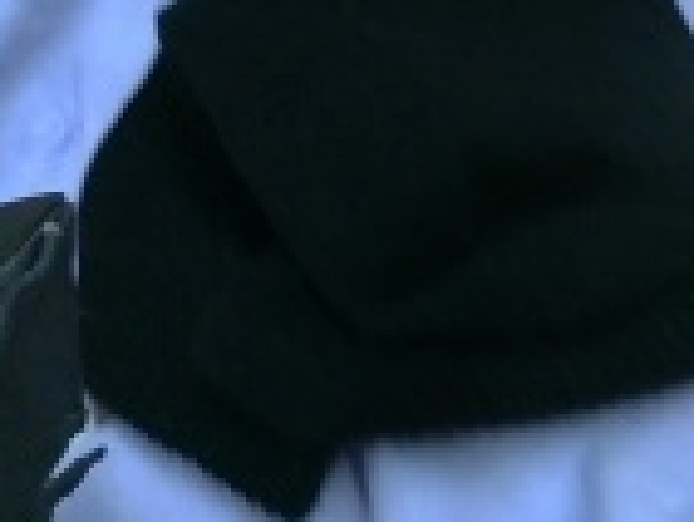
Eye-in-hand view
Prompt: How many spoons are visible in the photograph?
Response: There are no spoons visible in the photograph.

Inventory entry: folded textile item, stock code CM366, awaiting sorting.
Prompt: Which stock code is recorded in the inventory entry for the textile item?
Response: The recorded stock code is CM366.

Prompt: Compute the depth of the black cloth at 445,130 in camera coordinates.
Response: 16.8 centimetres

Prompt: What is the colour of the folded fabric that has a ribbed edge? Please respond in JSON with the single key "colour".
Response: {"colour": "black"}

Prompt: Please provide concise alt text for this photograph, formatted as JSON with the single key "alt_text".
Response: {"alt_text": "A close, blurry view of a folded black fabric item with a ribbed edge lying on a pale, bluish cloth, with part of a gripper at the left."}

